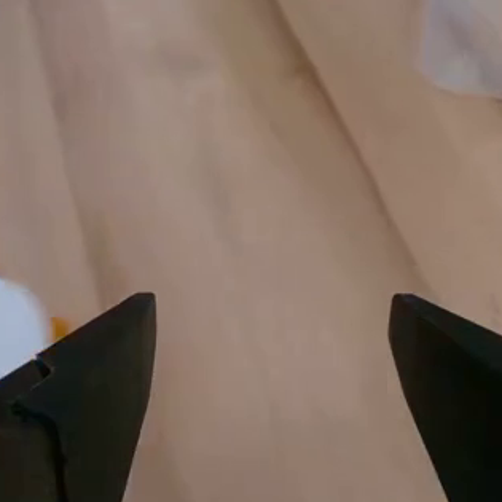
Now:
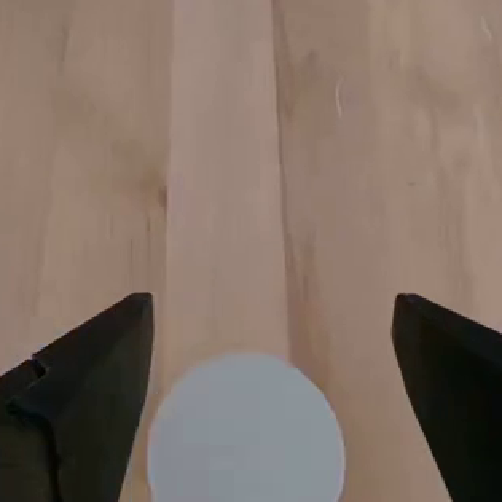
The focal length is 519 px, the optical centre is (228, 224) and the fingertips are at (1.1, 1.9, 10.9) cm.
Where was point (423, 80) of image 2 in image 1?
[163, 53]
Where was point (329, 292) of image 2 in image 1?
[120, 243]
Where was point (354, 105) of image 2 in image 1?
[113, 92]
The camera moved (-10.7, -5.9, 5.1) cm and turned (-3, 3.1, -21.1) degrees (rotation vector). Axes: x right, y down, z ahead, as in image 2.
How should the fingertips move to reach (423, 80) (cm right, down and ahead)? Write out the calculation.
Same point in image 1: (163, 53)
Lens distortion: small
Without the rotation = (163, 53) rotated by (3, -3.1, 21.1) degrees = (206, 4)
Shift in x = 206 - 423 = -217 px
Pixels from centre = 206 - 228 = -22 px
Depth = (focal length * move right - pixels from centre * move ahead) / shift = (519 * (-10.7) - (-22) * 5.1) / (-217) = (-5553.3 - (-112.2)) / (-217) = -5441.1 / (-217) = 25.1 cm
Right of the camera = (x - centre x) * depth / focal length = (423 - 228) * 25.1 / 519 = 9.4 cm
Down from the camera = (y - centre y) * depth / focal length = (80 - 224) * 25.1 / 519 = -7.0 cm
Offset = (right, down, depth) - fingertips = (9.4, -7.0, 25.1) - (1.1, 1.9, 10.9) = (8.3, -8.9, 14.2) cm
Would closing now pinch that exact spot? no
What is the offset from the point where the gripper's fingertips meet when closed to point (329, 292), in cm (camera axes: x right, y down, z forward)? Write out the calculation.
Same point in image 1: (120, 243)
Lens distortion: small
Without the rotation = (120, 243) rotated by (3, -3.1, 21.1) degrees = (96, 171)
Shift in x = 96 - 329 = -233 px
Pixels from centre = 96 - 228 = -132 px
Depth = (focal length * move right - pixels from centre * move ahead) / shift = (519 * (-10.7) - (-132) * 5.1) / (-233) = (-5553.3 - (-673.2)) / (-233) = -4880.1 / (-233) = 20.9 cm
Right of the camera = (x - centre x) * depth / focal length = (329 - 228) * 20.9 / 519 = 4.1 cm
Down from the camera = (y - centre y) * depth / focal length = (292 - 224) * 20.9 / 519 = 2.7 cm
Offset = (right, down, depth) - fingertips = (4.1, 2.7, 20.9) - (1.1, 1.9, 10.9) = (3.0, 0.8, 10.0) cm
Would closing now pinch that exact spot? no
